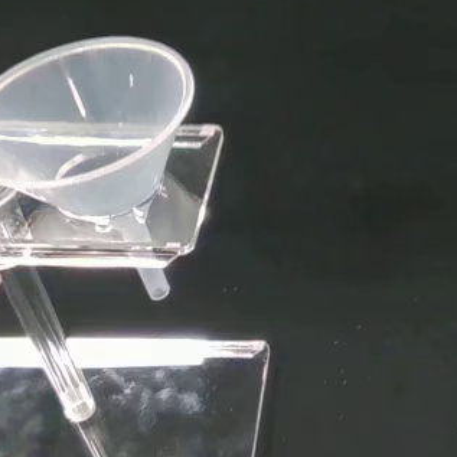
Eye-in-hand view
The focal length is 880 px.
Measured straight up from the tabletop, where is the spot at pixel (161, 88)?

~0.212 m

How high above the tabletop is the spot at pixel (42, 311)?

~0.095 m

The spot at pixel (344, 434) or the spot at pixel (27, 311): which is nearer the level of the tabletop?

The spot at pixel (344, 434)

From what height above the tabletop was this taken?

~0.417 m

